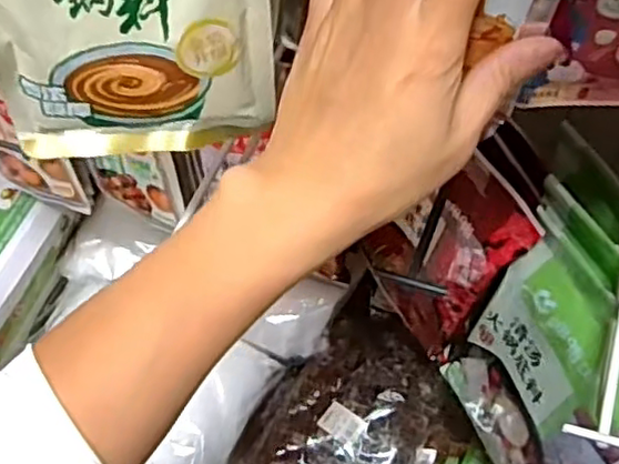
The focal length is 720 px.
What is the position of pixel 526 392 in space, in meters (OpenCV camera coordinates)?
(0.156, 0.115, 0.519)

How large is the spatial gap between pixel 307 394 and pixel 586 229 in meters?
0.34

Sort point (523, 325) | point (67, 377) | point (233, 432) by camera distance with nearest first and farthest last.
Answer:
point (67, 377)
point (523, 325)
point (233, 432)

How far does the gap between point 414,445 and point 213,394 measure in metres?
0.20

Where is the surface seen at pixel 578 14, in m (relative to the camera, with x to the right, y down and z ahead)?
(0.119, -0.096, 0.326)

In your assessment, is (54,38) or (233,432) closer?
(54,38)

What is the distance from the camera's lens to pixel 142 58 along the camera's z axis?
31.0cm

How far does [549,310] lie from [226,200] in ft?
0.89

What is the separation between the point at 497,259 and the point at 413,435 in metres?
0.26

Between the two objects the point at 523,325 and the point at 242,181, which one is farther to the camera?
the point at 523,325

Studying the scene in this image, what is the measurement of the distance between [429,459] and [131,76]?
0.53m

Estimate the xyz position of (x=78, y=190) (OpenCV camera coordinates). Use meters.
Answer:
(-0.211, -0.038, 0.652)

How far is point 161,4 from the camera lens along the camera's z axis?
0.965 feet

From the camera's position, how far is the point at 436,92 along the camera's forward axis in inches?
11.32

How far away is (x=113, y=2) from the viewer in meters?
0.29

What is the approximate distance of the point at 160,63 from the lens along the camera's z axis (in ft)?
1.02

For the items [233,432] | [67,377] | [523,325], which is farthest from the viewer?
[233,432]

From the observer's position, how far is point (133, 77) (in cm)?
31.6

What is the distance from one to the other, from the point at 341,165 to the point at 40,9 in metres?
0.14

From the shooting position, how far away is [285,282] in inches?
11.66

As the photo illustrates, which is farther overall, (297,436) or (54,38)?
(297,436)

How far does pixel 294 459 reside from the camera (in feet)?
2.19

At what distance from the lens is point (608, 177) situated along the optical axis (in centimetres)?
48.9
